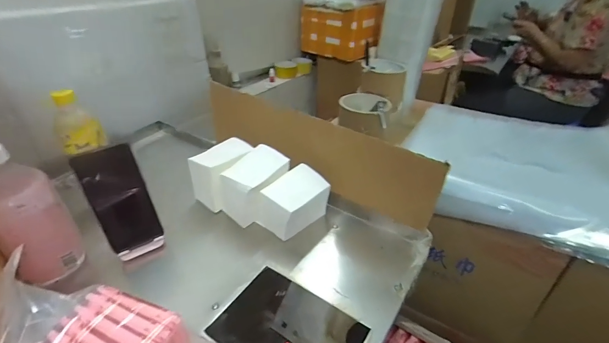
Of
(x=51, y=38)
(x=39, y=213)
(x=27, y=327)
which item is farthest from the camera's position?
(x=51, y=38)

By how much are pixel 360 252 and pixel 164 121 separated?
620 mm

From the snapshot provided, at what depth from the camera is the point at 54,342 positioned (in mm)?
315

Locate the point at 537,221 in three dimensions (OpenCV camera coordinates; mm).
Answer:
(363, 77, 493)

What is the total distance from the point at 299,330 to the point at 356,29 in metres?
0.984

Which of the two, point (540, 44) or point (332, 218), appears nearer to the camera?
point (332, 218)

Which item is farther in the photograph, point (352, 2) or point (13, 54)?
point (352, 2)

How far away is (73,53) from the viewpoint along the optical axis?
626mm

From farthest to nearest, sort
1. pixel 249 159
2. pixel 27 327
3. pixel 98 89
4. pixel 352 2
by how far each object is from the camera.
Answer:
pixel 352 2, pixel 98 89, pixel 249 159, pixel 27 327

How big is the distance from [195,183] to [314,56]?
36.88 inches

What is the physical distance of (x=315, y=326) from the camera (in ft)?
1.820

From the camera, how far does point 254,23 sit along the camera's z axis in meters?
1.273

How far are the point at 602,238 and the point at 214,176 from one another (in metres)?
0.578

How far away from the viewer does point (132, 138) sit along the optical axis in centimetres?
78.7

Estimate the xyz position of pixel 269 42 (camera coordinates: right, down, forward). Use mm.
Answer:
(-147, -535, 1313)

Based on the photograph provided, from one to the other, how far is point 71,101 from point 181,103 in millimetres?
385

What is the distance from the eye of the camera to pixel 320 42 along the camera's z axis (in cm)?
124.1

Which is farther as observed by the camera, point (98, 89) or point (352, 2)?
point (352, 2)

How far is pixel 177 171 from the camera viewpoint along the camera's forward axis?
2.252ft

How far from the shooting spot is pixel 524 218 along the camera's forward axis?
501 millimetres

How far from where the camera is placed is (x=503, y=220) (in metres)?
0.524

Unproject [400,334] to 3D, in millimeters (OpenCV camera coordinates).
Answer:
(133, 224, 435)

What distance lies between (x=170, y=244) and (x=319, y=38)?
38.95 inches
